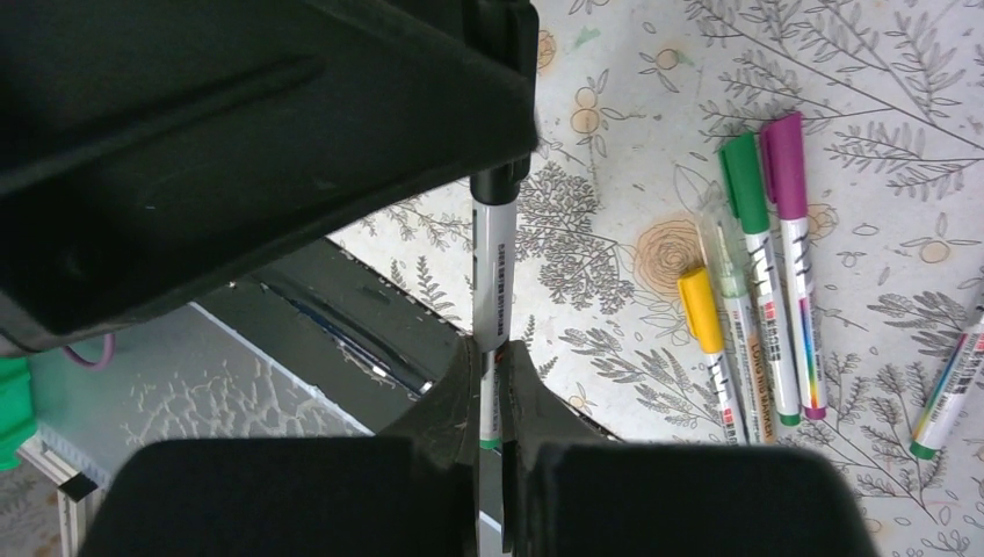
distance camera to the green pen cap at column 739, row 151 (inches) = 7.9
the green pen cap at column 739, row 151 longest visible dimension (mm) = 40
